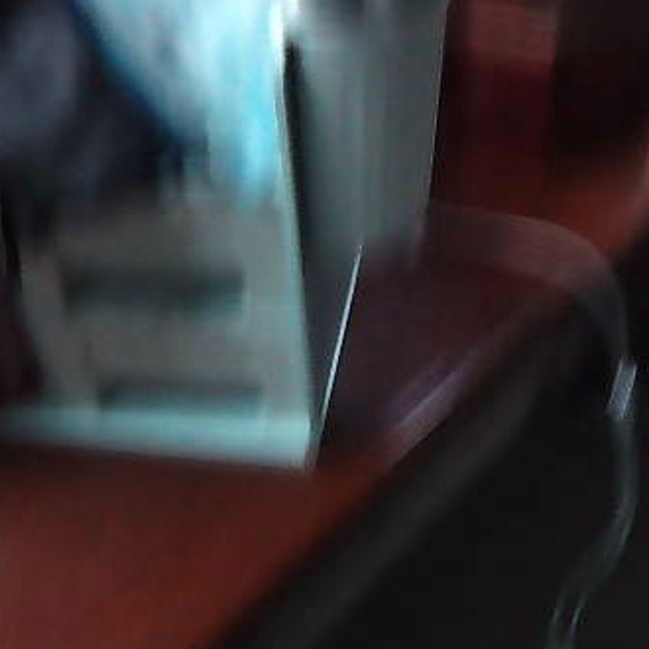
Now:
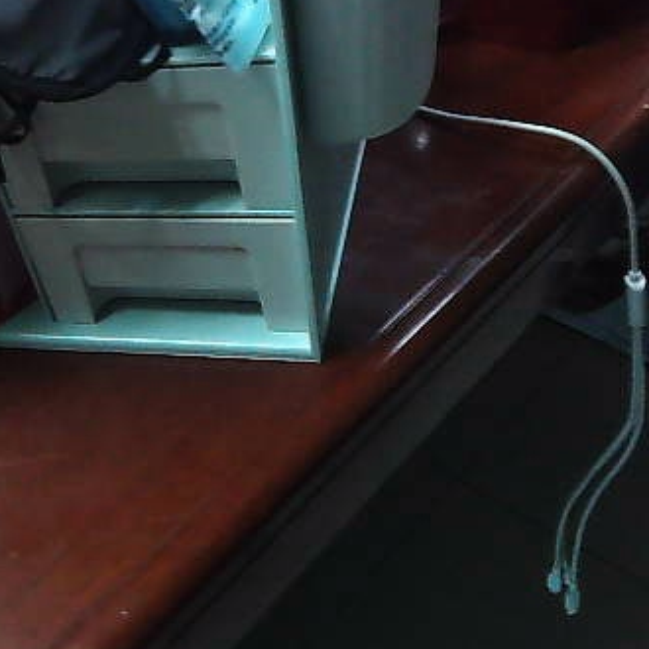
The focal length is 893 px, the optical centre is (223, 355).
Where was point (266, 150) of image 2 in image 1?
[271, 256]
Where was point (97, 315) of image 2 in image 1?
[102, 403]
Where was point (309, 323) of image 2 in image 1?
[308, 419]
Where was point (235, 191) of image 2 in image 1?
[240, 292]
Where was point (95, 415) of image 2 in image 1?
[97, 502]
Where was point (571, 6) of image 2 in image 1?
[560, 121]
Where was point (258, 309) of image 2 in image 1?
[259, 402]
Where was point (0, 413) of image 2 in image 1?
[5, 498]
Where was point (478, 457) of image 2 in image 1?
[472, 545]
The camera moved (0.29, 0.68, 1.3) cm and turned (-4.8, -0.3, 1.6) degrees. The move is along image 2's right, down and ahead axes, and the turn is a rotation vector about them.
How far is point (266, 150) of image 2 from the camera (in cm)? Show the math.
In image 1: (271, 256)
Lens distortion: small
Without the rotation = (271, 256) rotated by (4.8, 0.3, -1.6) degrees = (272, 178)
Shift in y = 178 − 150 = 28 px
Pixels from centre = 178 − 355 = -177 px
Depth = (focal length × move down − pixels from centre × move ahead) ÷ shift = (893 × 0.68 − (-177) × 1.3) ÷ 28 = (607.24 − (-230.1)) ÷ 28 = 837.34 ÷ 28 = 29.9 cm
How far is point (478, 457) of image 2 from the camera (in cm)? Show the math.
In image 1: (472, 545)
Lens distortion: small
Without the rotation = (472, 545) rotated by (4.8, 0.3, -1.6) degrees = (478, 461)
Shift in y = 461 − 457 = 4 px, too small to triangulate
Estimated depth ≈ 113.3 cm
